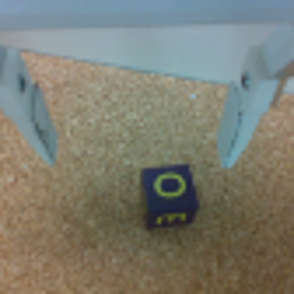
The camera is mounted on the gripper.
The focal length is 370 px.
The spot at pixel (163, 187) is 3.4 cm above the tabletop.
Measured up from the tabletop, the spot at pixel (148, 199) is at 3.4 cm.
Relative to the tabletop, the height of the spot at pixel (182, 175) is 3.4 cm.
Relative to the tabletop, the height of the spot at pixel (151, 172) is 3.4 cm.
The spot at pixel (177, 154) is 0.0 cm above the tabletop.
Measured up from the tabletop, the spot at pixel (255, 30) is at 1.8 cm.
